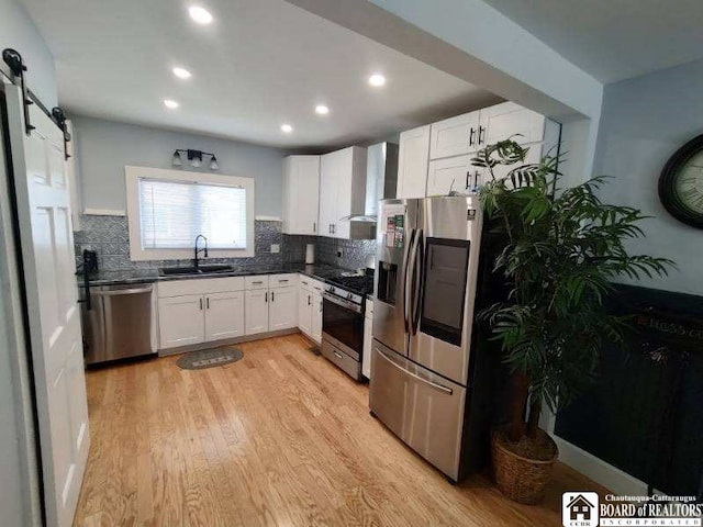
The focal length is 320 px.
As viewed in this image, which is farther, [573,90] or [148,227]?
[148,227]

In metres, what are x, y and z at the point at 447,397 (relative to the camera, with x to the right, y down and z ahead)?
(0.58, 0.82, 1.95)

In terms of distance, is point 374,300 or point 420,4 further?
point 374,300

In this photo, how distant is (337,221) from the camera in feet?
12.5

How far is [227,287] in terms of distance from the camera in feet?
12.1

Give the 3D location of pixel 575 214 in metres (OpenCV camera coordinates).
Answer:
(1.04, -0.23, 1.50)

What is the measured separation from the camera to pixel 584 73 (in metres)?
1.85

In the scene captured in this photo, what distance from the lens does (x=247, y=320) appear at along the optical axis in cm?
388

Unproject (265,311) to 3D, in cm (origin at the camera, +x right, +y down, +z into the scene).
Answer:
(-107, 59, 398)

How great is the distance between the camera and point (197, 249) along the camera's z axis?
3.98 m

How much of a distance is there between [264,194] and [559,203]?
3644 millimetres

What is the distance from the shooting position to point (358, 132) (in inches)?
136

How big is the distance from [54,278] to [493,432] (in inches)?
97.8

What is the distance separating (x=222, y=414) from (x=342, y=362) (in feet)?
3.95

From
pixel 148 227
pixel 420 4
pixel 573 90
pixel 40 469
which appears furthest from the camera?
pixel 148 227

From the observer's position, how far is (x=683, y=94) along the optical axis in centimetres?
169

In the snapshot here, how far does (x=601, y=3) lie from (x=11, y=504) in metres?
2.95

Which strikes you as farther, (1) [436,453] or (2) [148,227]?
(2) [148,227]

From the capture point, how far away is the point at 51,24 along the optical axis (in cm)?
166

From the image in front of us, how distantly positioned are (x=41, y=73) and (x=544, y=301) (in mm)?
2945

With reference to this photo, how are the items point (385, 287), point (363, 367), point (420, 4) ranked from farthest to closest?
point (363, 367) → point (385, 287) → point (420, 4)

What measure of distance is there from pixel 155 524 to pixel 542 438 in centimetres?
214

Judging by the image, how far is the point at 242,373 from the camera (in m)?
3.17
